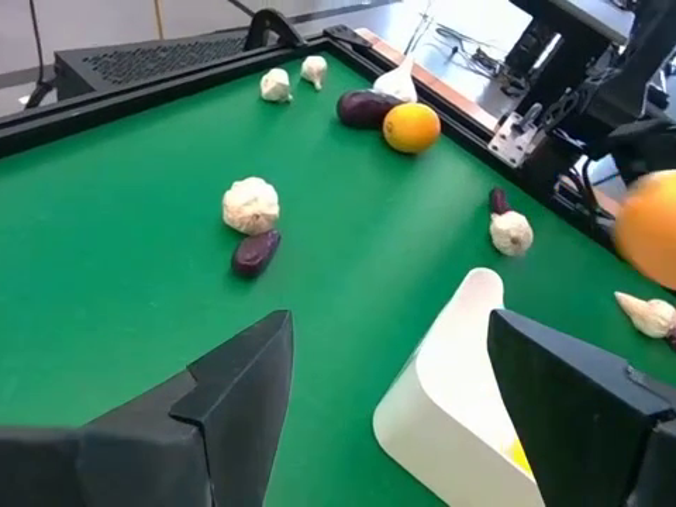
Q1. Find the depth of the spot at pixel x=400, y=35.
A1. 3595 millimeters

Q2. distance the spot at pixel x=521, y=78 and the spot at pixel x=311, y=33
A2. 3793 millimeters

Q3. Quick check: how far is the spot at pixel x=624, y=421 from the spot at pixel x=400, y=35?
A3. 3966 millimeters

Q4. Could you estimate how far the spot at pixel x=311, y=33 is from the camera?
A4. 667 millimeters

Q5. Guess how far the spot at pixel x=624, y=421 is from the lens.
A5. 60 millimeters

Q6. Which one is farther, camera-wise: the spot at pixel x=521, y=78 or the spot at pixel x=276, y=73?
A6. the spot at pixel x=521, y=78

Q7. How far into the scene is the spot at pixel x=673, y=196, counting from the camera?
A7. 221 millimeters

